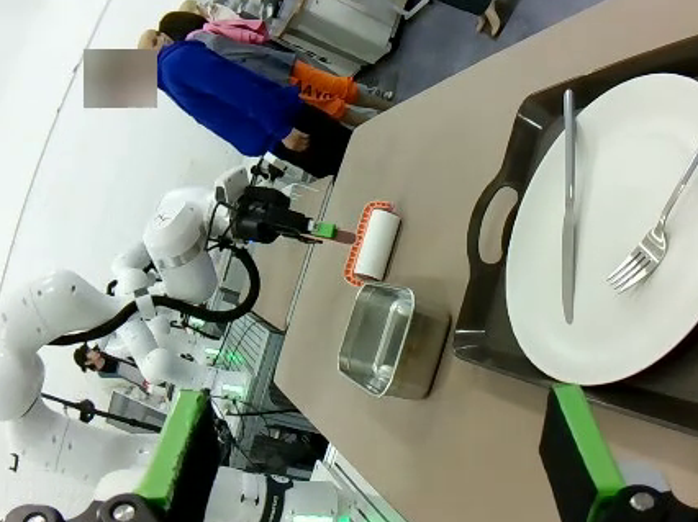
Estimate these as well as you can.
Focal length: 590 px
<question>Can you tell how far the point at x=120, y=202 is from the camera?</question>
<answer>4.47m</answer>
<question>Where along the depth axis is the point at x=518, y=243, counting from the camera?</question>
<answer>0.55m</answer>
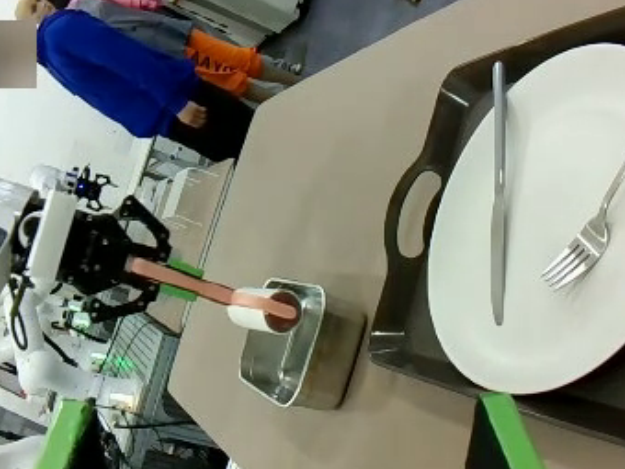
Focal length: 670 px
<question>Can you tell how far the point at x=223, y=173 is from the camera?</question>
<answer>2.27m</answer>
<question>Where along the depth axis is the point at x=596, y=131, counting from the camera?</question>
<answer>0.44m</answer>
